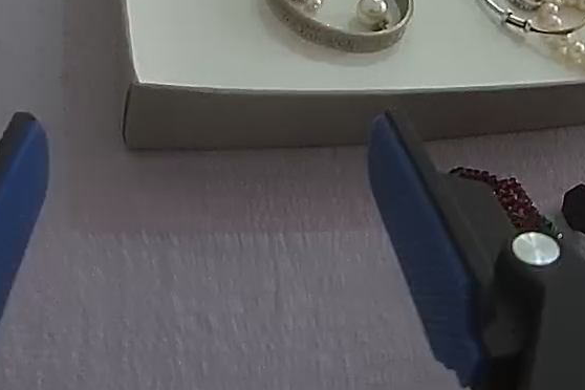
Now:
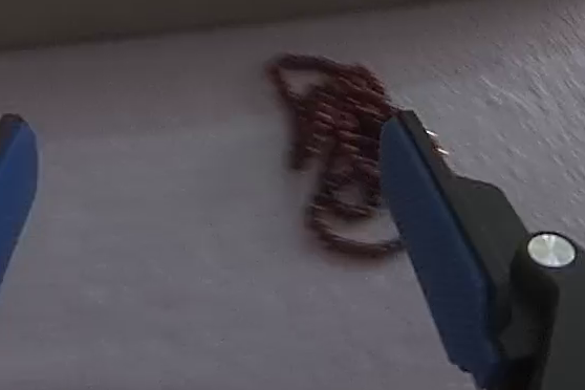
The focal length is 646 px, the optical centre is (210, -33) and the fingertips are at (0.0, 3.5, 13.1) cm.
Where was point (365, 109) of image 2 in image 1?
[518, 215]
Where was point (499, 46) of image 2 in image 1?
out of view
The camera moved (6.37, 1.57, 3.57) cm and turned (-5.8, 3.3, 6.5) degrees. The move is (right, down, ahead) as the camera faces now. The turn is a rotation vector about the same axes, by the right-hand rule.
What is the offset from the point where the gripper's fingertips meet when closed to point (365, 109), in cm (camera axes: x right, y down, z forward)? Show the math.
Same point in image 1: (518, 215)
Lens distortion: too large to triangulate
Depth ≈ 18.5 cm
Right of the camera ≈ 4.6 cm
Down from the camera ≈ 4.2 cm
Offset = (right, down, depth) − fingertips = (4.6, 4.2, 18.5) − (0.0, 3.5, 13.1) = (4.6, 0.7, 5.4) cm
Is that point where the fingertips would close? no
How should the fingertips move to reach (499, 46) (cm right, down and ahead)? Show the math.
Same point in image 1: out of view, so can't triangulate
Depth ≈ 21.7 cm
Right of the camera ≈ 10.5 cm
Down from the camera ≈ 2.9 cm
Offset = (right, down, depth) − fingertips = (10.5, 2.9, 21.7) − (0.0, 3.5, 13.1) = (10.5, -0.6, 8.6) cm
Is that point where the fingertips would close? no
